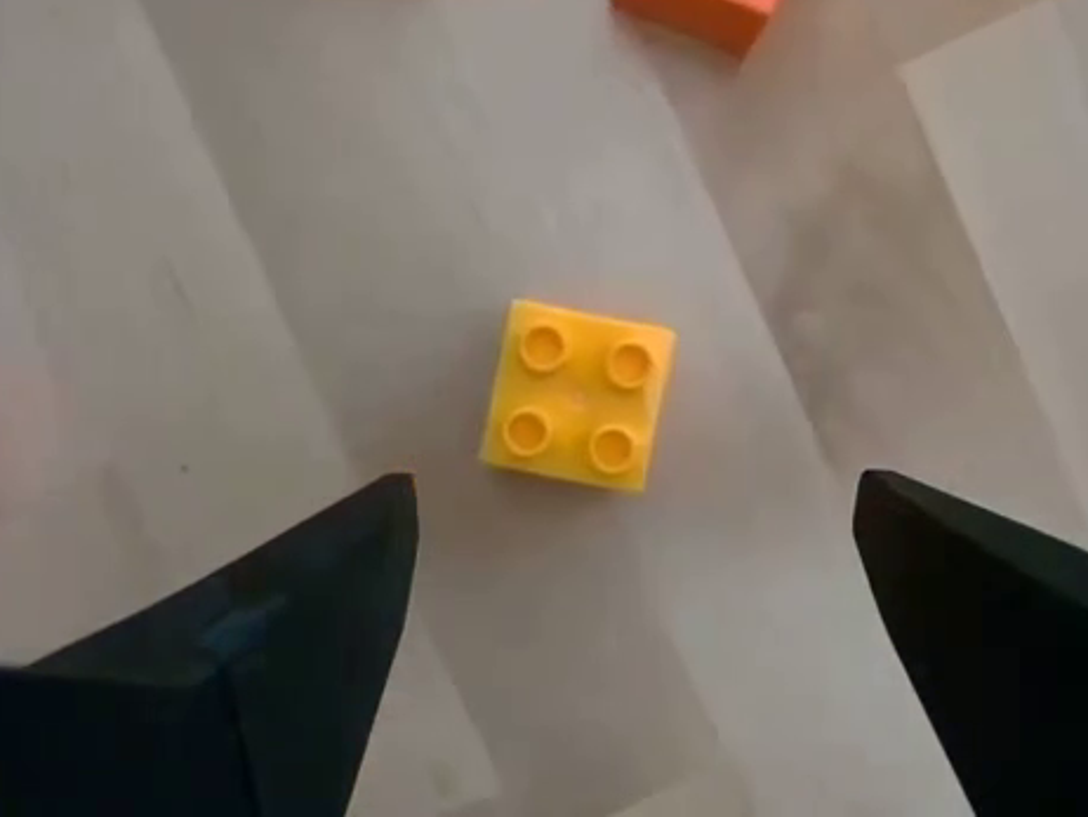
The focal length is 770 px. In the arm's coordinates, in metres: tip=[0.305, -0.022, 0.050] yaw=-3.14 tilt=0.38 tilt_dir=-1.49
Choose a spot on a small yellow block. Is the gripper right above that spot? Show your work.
Small yellow block: at (580, 394)
Going straight down, the gripper lands at: (628, 496)
Error right in the image ~ -0.010 m
Error up in the image ~ 0.019 m
Image right, in the arm's axes = (cos(yaw), sin(yaw)) = (cos(-3.14), sin(-3.14)) = (-1.000, -0.002)
Image up, in the arm's axes = (-sin(yaw), cos(yaw)) = (0.002, -1.000)
Move = error right * image right + error up * image up = -0.010 * (-1.000, -0.002) + 0.019 * (0.002, -1.000) = (0.010, -0.019) m
New position = tip + move = (0.305, -0.022) + (0.010, -0.019) = (0.315, -0.041) m
Length of the move = sqrt(0.010**2 + (-0.019)**2) = 0.021 m
Lined up (within 0.02 m)? 0.021 >= 0.02, so no
